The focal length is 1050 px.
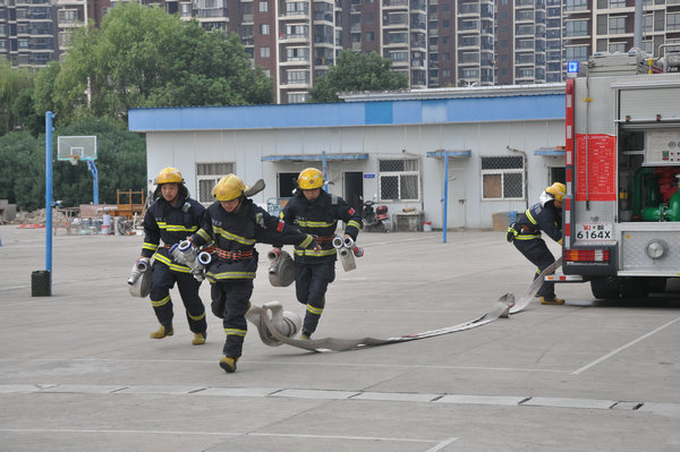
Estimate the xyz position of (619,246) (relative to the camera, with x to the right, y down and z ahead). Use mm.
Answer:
(3687, 269, 13875)

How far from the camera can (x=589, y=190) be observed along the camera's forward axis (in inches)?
553

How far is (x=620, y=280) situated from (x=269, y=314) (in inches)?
241

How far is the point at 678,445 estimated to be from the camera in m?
6.25

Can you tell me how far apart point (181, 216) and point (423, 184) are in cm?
3261

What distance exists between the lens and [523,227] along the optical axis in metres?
15.5

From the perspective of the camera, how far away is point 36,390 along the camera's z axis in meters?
8.75

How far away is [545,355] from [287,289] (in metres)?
9.13

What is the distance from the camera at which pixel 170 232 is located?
11305 millimetres

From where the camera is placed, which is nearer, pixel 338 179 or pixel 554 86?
pixel 338 179

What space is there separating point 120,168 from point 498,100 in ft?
100

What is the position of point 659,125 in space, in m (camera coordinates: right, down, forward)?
(4.19, -1.33, 13.82)

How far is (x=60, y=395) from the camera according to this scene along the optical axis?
845cm

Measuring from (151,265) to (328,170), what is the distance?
34005mm

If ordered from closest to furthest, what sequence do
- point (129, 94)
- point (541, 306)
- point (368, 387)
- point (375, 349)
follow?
point (368, 387), point (375, 349), point (541, 306), point (129, 94)

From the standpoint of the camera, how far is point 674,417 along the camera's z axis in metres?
7.09

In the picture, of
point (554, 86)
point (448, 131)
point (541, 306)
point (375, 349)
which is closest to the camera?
point (375, 349)

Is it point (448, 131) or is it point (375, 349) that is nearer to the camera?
point (375, 349)

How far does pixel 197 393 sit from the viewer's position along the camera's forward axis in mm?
8375

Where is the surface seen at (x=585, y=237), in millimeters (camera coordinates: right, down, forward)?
(3277, 151, 14039)

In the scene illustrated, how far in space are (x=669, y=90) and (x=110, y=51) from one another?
66.9 m

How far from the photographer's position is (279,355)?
10.5 meters

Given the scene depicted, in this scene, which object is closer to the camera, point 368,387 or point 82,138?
point 368,387
